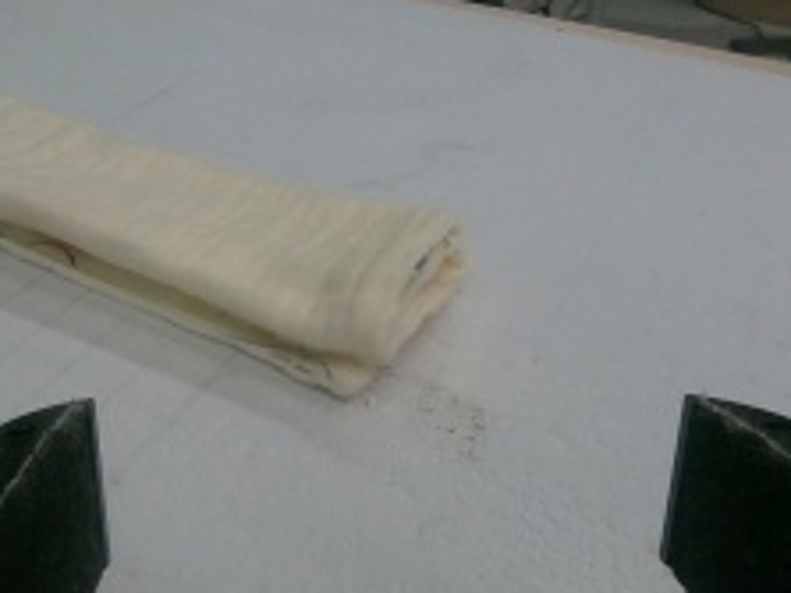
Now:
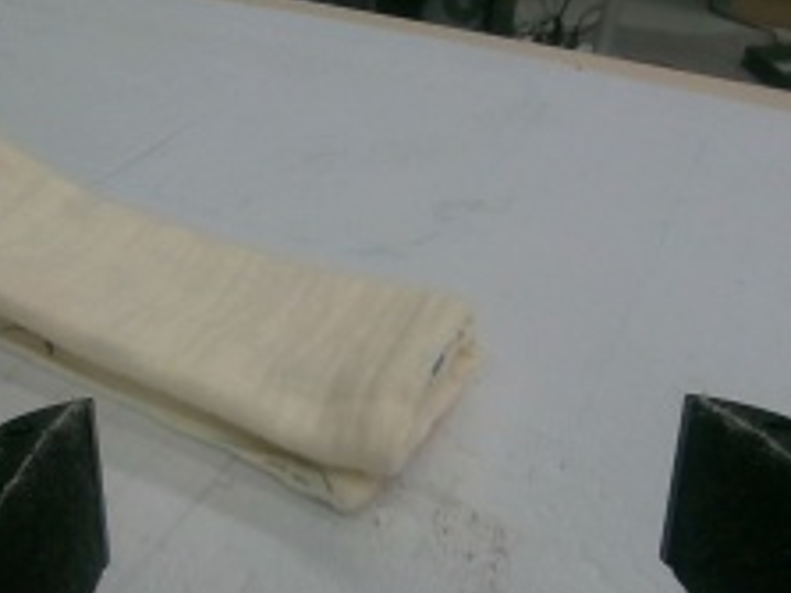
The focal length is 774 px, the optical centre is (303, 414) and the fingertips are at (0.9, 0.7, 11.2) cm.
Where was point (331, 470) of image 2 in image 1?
[328, 358]
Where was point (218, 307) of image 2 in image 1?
[223, 217]
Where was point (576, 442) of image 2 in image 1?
[549, 341]
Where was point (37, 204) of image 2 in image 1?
[63, 140]
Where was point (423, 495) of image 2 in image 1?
[411, 382]
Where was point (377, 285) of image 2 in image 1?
[372, 203]
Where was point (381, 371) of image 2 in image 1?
[369, 265]
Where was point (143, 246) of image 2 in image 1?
[158, 171]
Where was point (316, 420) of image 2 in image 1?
[309, 308]
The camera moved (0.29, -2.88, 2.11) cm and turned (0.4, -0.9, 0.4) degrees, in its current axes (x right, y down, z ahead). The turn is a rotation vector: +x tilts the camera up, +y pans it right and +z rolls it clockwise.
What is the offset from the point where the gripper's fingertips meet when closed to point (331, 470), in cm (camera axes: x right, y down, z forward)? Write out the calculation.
Match in image 1: (328, 358)
Lens distortion: small
Corrected for the turn = (328, 358) rotated by (-0.4, 0.9, -0.4) degrees = (340, 363)
Parallax in y = 363 - 470 = -107 px
Pixels from centre = 363 - 414 = -51 px
Depth = (focal length × move down - pixels from centre × move ahead) / parallax = (774 × (-2.88) - (-51) × 2.11) / (-107) = (-2229.12 - (-107.61)) / (-107) = -2121.51 / (-107) = 19.8 cm
Right of the camera = (x - centre x) × depth / focal length = (331 - 303) × 19.8 / 774 = 0.7 cm
Down from the camera = (y - centre y) × depth / focal length = (470 - 414) × 19.8 / 774 = 1.4 cm
From the fingertips = (right, down, depth) - fingertips = (0.7, 1.4, 19.8) - (0.9, 0.7, 11.2) = (-0.2, 0.7, 8.6) cm
Between the fingers? no
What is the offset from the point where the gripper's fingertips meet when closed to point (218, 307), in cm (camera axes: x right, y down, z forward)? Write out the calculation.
Match in image 1: (223, 217)
Lens distortion: small
Corrected for the turn = (223, 217) rotated by (-0.4, 0.9, -0.4) degrees = (234, 224)
Parallax in y = 224 - 307 = -83 px
Pixels from centre = 224 - 414 = -190 px
Depth = (focal length × move down - pixels from centre × move ahead) / parallax = (774 × (-2.88) - (-190) × 2.11) / (-83) = (-2229.12 - (-400.9)) / (-83) = -1828.22 / (-83) = 22.0 cm
Right of the camera = (x - centre x) × depth / focal length = (218 - 303) × 22.0 / 774 = -2.4 cm
Down from the camera = (y - centre y) × depth / focal length = (307 - 414) × 22.0 / 774 = -3.0 cm
From the fingertips = (right, down, depth) - fingertips = (-2.4, -3.0, 22.0) - (0.9, 0.7, 11.2) = (-3.3, -3.7, 10.8) cm
Between the fingers? no
